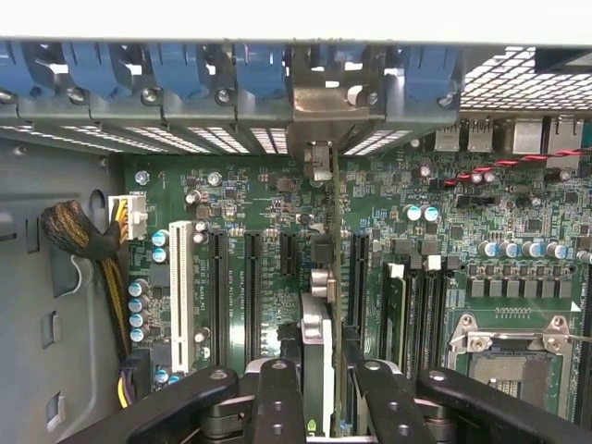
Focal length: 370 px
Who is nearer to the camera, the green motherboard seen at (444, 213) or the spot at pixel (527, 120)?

The spot at pixel (527, 120).

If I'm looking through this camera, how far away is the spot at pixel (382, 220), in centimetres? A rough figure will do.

21 centimetres.

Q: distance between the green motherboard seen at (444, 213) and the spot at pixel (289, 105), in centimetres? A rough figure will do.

14 centimetres.

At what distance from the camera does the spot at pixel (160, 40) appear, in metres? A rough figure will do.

0.06 metres.

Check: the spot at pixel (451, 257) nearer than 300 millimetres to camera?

Yes.

